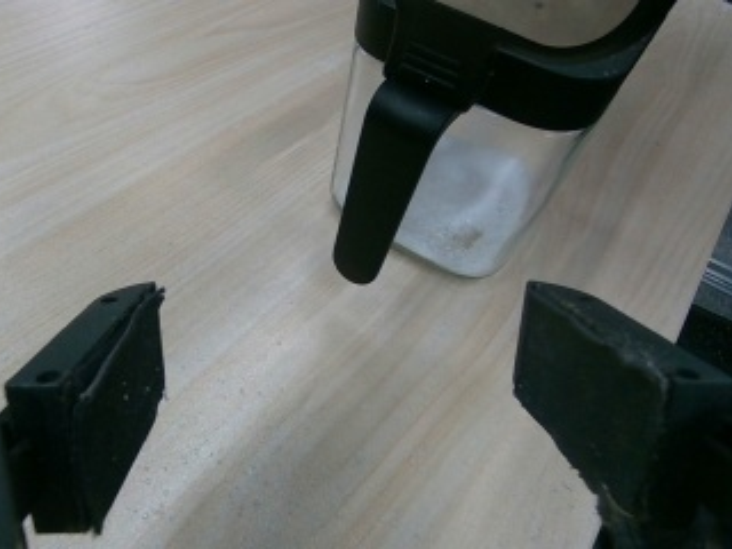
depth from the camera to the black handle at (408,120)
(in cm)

11.4 centimetres or so.

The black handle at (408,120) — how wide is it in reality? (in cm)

I'd say 1.6 centimetres.

